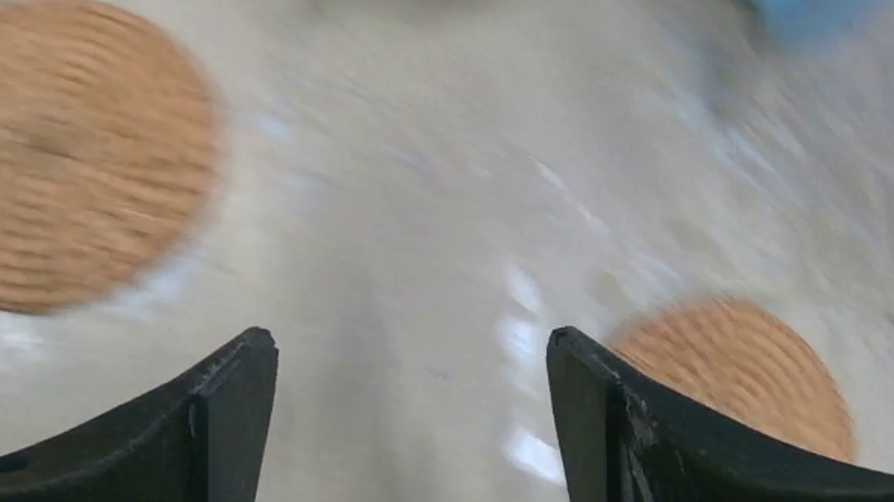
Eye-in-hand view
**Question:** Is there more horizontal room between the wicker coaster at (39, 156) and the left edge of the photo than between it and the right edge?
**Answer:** no

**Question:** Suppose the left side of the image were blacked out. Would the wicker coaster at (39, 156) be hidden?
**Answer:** yes

